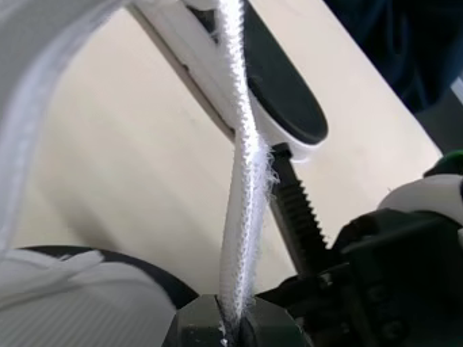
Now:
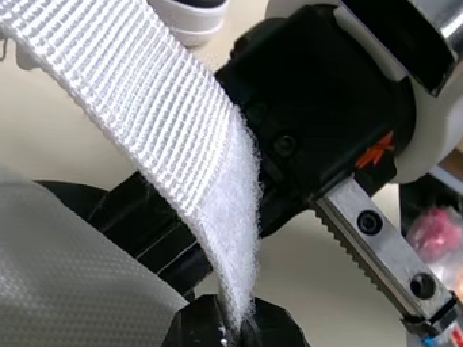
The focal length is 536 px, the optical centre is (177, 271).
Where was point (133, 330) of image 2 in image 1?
out of view
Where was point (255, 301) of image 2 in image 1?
on the gripper
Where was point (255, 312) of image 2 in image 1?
on the gripper
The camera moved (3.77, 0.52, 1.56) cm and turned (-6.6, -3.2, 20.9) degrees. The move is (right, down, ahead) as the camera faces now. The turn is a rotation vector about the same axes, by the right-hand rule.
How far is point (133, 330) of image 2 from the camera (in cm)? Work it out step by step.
In image 1: out of view, so can't triangulate
Estimated depth ≈ 10.0 cm
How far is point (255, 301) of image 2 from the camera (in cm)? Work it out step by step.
In image 1: it moves with the camera, so can't triangulate
Estimated depth ≈ 9.2 cm
